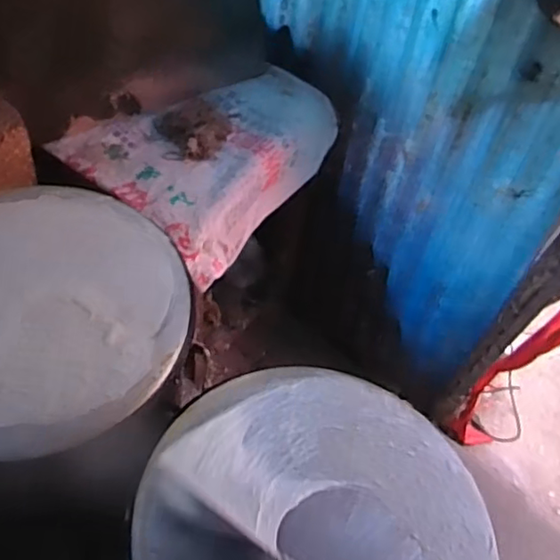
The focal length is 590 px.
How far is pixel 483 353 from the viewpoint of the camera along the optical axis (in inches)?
52.93

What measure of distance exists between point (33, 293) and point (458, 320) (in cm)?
93.7

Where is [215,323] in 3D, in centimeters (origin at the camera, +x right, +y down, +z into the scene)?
(-16.9, 11.3, 150.4)

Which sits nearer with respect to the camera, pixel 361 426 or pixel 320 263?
pixel 361 426

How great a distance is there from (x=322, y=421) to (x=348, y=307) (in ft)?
2.925

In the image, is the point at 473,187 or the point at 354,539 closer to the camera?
the point at 354,539

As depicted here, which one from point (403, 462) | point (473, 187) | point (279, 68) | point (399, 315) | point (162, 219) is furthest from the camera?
point (399, 315)

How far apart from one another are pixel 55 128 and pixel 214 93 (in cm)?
31.2

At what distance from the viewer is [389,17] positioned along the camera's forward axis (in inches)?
40.53

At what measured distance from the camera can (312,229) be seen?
1.531 m

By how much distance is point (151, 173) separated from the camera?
40.12 inches

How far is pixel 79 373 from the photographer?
0.628 meters

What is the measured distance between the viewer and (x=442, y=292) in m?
1.284

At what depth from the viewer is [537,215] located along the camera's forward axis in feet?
3.393

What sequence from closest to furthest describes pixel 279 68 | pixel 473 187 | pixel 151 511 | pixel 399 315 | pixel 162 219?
pixel 151 511 → pixel 162 219 → pixel 473 187 → pixel 279 68 → pixel 399 315

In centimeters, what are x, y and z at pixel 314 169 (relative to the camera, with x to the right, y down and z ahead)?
(6.6, -21.7, 120.2)

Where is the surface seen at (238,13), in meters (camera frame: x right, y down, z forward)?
(-0.082, -0.498, 1.141)

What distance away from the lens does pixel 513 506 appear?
1551mm

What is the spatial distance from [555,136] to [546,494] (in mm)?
1051

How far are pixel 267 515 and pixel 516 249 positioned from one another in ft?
2.388

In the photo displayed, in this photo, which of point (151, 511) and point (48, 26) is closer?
point (151, 511)

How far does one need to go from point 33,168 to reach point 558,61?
32.81 inches

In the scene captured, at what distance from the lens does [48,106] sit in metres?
1.012
